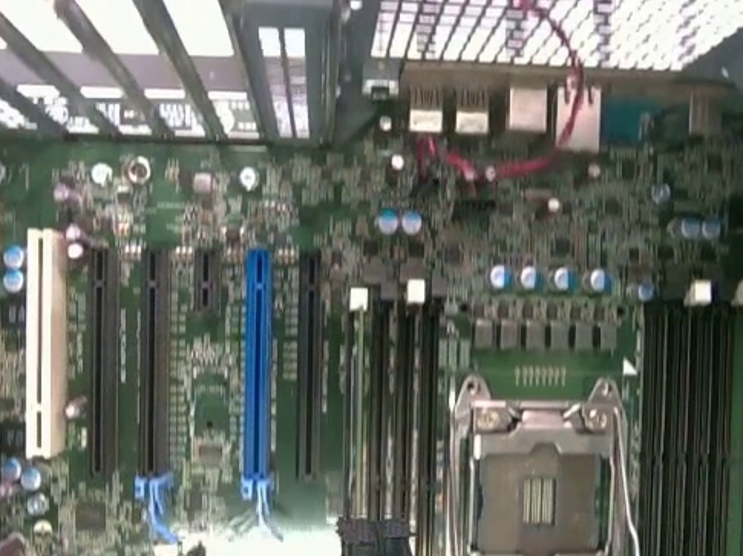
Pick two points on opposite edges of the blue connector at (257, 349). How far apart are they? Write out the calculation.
Actual span ≈ 9.7 cm
Opposite edges: (255, 497), (260, 250)
Span in pixels = √((260 − 255)² + (497 − 250)²) = 247 px
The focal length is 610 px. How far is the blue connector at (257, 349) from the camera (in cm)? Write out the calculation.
Depth = focal length × actual span ÷ span in pixels = 610 × 9.7 ÷ 247 = 24.0 cm
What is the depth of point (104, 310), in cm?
23.6
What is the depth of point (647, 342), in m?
0.25
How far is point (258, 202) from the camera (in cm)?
24.3
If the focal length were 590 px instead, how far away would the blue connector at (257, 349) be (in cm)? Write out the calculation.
Depth = focal length × actual span ÷ span in pixels = 590 × 9.7 ÷ 247 = 23.2 cm
